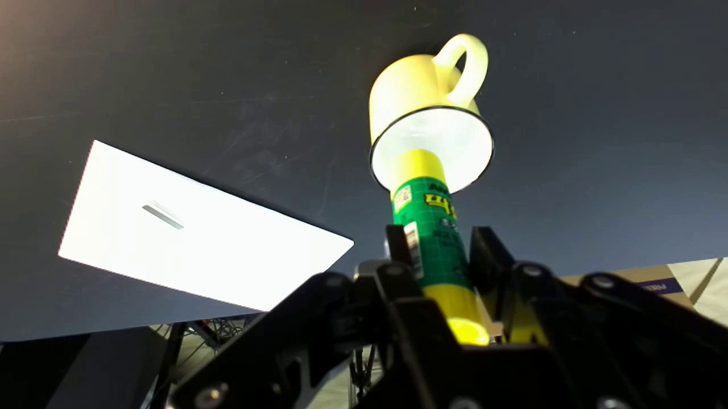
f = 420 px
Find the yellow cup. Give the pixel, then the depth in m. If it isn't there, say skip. 418,93, 0.306 m
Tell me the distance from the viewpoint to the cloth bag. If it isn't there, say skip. skip
